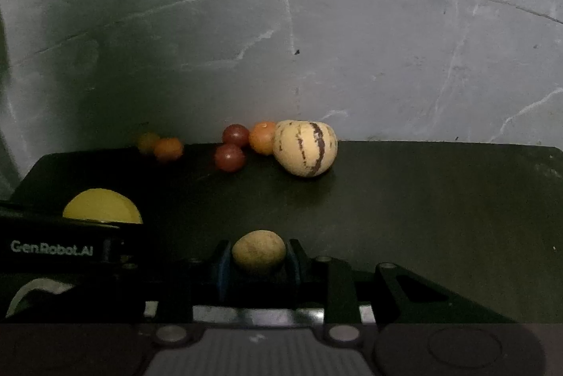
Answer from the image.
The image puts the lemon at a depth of 16.6 centimetres.
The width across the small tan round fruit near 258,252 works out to 2.6 centimetres.
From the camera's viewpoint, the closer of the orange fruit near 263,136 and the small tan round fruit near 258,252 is the small tan round fruit.
